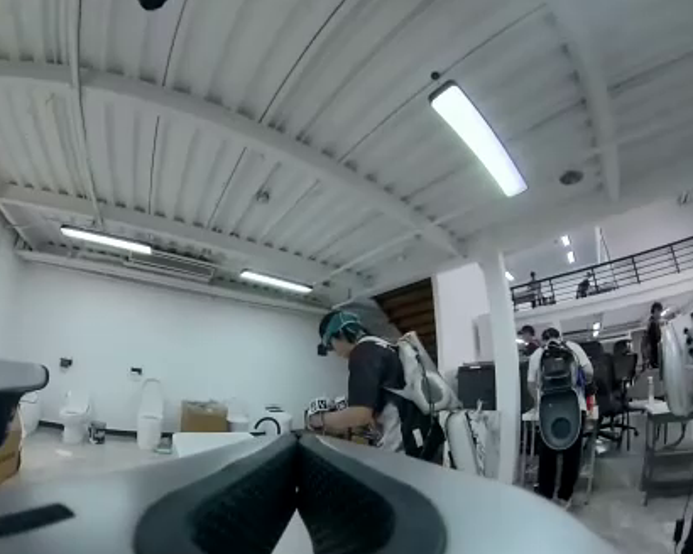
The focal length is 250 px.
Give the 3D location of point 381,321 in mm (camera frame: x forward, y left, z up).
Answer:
(5527, -769, -961)

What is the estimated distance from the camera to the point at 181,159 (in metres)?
1.848

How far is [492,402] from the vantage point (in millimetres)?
2503

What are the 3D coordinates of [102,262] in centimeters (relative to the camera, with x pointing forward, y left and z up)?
(271.9, 351.6, 33.7)

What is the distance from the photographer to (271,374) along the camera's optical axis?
167.04 inches

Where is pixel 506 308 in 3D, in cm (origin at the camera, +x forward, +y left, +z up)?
(268.7, -179.5, -30.4)

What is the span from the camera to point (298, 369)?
15.185 ft

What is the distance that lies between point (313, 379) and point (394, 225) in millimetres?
3387

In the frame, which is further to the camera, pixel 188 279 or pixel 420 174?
pixel 188 279

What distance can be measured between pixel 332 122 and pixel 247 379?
3.962 meters

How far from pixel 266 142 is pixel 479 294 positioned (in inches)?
159.82

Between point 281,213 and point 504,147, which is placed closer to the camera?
point 504,147

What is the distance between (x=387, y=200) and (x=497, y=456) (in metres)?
2.741

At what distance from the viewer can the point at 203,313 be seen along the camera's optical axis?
12.536 feet

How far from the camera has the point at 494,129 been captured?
5.730ft

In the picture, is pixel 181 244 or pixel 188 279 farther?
pixel 188 279

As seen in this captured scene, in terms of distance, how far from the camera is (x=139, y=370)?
2875 mm

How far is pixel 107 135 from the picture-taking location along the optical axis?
4.627 ft

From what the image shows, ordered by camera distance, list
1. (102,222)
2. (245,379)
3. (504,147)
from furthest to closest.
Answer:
(245,379), (102,222), (504,147)

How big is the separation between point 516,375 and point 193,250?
14.223 ft

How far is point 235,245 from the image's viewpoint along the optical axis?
9.921 feet

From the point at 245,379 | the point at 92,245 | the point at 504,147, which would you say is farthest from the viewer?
the point at 245,379

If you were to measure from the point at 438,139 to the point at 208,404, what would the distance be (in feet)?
13.869
